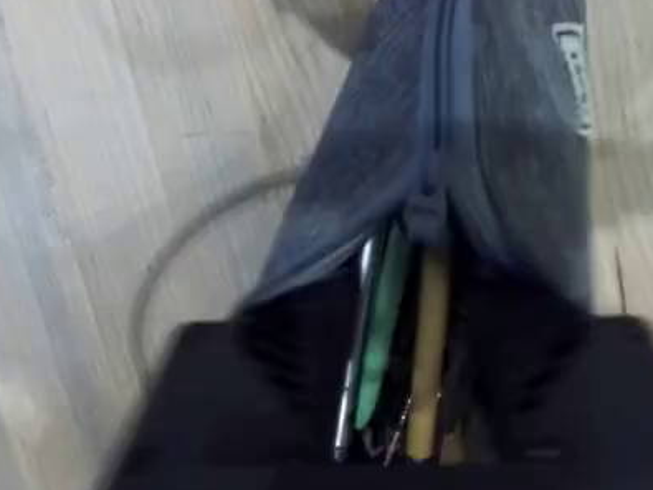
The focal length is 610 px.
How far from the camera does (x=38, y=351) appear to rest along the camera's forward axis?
288 millimetres

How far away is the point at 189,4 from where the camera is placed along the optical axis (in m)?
0.253

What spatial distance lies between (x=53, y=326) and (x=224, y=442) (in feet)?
0.616

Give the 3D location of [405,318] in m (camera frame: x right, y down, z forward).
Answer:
(0.025, 0.024, 0.192)

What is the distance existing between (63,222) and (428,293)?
171mm

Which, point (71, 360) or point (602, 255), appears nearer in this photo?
point (602, 255)

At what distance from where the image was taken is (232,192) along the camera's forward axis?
0.263m

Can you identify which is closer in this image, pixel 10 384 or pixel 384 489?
pixel 384 489

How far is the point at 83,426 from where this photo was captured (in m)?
0.291

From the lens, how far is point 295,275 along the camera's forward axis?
7.41 inches

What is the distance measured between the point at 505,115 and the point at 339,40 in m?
0.107

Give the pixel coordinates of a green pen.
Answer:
(387, 328)

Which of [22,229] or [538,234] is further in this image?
[22,229]

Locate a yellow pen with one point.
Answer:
(430,336)

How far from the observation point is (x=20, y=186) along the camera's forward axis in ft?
0.907

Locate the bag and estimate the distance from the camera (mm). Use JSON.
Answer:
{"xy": [510, 139], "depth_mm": 166}

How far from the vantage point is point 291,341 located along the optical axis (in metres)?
0.163

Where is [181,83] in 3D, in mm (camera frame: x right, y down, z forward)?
(-59, -66, 259)

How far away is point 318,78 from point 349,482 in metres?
0.178

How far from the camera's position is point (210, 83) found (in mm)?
257
